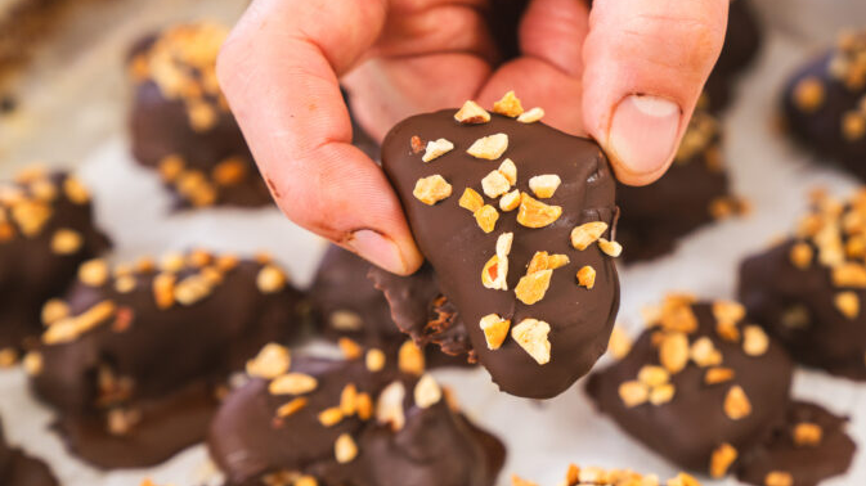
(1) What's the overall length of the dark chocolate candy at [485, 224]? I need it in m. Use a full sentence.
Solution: In the real world, the longest dimension of the dark chocolate candy at [485, 224] is about 0.046 m.
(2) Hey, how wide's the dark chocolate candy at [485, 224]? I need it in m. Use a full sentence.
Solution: To fit around the dark chocolate candy at [485, 224], the fingers should spread 0.031 m.
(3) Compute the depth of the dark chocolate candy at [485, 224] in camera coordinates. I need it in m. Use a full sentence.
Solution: The z-distance from the camera to the dark chocolate candy at [485, 224] is 0.205 m.
